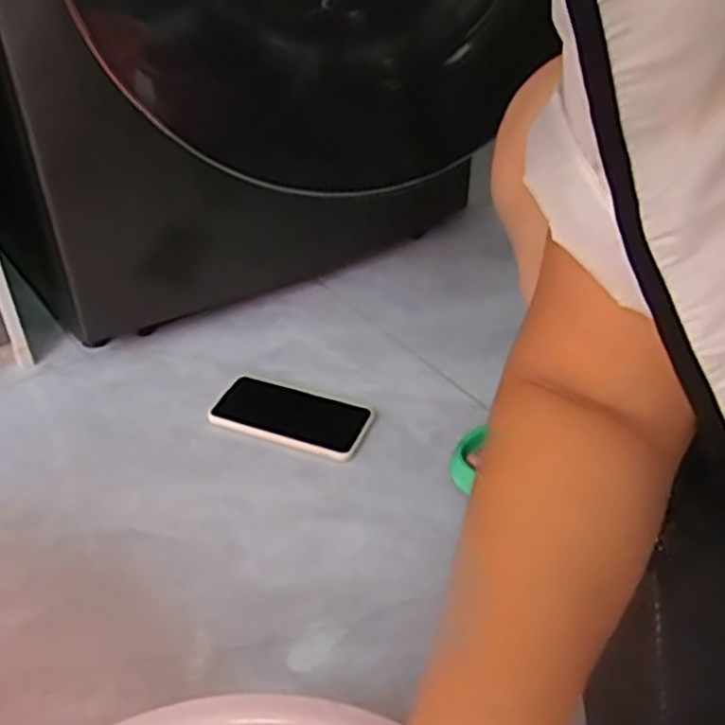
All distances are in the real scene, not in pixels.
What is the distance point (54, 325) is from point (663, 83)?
2.797 ft

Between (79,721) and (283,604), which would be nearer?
(79,721)

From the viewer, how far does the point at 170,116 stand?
102.2 cm

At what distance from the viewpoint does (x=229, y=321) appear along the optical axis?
925mm

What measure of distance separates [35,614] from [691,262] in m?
0.578

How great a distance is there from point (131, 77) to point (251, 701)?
88.3 cm

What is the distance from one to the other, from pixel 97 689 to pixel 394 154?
65.4 centimetres

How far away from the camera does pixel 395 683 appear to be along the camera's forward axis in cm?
55.3

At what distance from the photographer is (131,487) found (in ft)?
2.343

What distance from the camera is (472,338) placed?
89.9 centimetres

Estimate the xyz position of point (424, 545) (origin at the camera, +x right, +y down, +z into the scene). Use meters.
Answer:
(0.055, 0.161, 0.651)

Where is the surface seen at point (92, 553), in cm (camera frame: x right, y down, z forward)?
(-24.0, 16.9, 65.6)

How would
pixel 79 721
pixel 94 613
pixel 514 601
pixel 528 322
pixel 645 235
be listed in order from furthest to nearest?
pixel 94 613 > pixel 79 721 > pixel 528 322 > pixel 514 601 > pixel 645 235

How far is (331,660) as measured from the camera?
22.60 inches

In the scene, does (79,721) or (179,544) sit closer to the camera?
(79,721)

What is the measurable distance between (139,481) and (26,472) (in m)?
0.111

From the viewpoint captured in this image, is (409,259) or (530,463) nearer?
(530,463)

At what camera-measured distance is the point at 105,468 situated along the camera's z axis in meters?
0.731

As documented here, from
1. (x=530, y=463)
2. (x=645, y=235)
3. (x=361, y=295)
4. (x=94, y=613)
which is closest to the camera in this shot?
(x=645, y=235)

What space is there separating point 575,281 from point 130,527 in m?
0.497

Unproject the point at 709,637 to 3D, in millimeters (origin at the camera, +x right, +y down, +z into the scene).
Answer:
(186, 148, 397)

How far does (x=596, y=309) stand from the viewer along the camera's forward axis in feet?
1.108

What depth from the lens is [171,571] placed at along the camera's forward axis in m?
0.643
